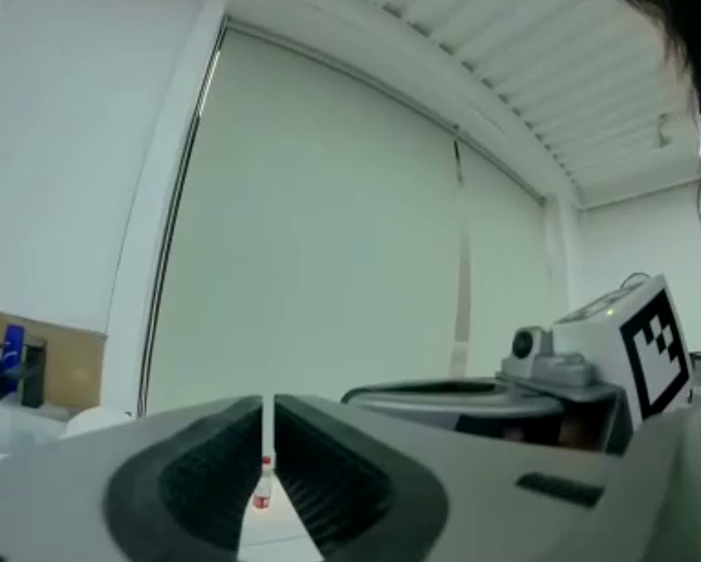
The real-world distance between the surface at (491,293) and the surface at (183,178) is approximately 198.4 cm.
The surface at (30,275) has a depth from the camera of 42.2 cm.
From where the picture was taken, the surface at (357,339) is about 123.5 cm away.
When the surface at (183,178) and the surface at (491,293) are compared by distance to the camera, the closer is the surface at (183,178).
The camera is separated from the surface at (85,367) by 48.6 cm.
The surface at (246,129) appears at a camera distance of 101.1 cm.
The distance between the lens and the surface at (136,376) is 61.4 cm.
